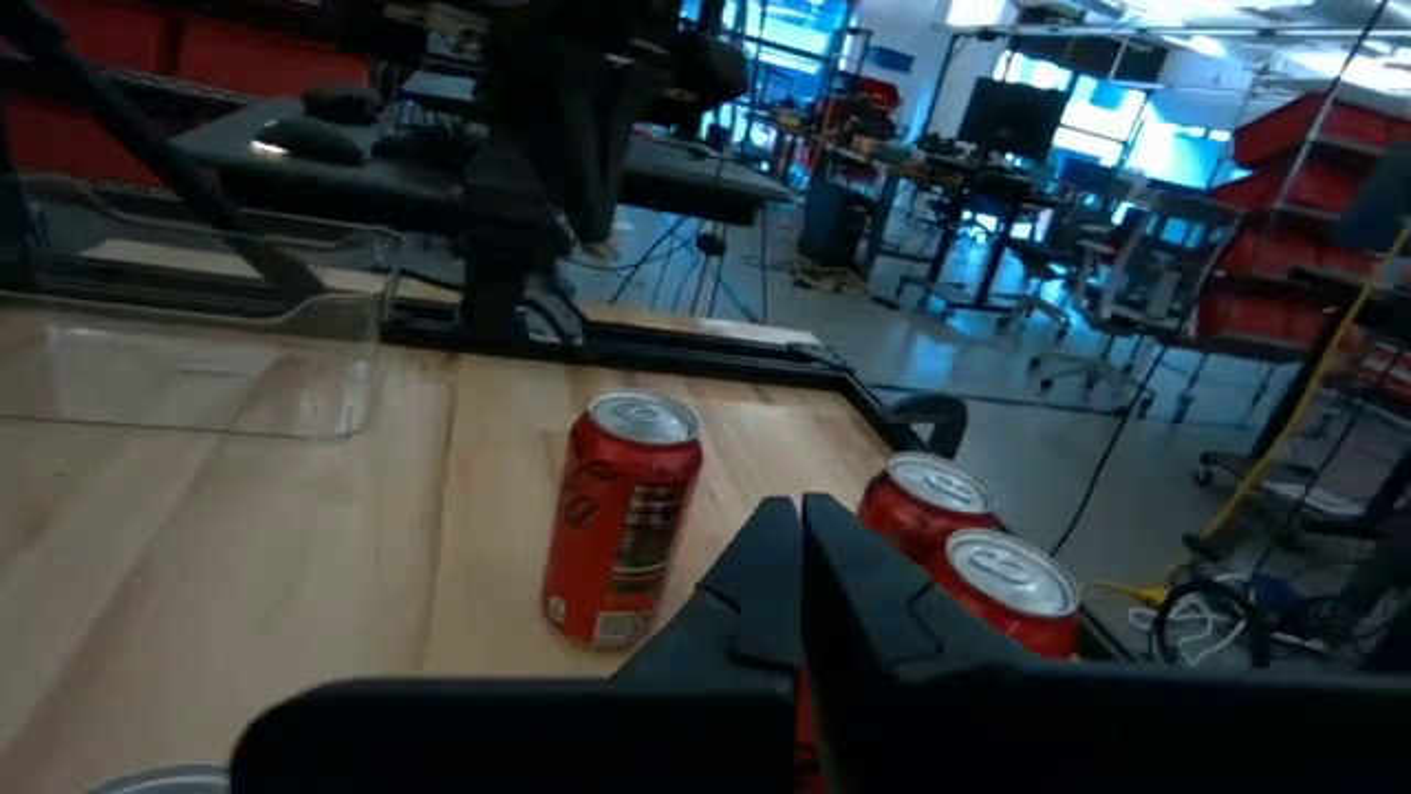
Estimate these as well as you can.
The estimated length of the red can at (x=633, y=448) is 5.0 in.
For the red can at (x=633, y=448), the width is 2.3 in.
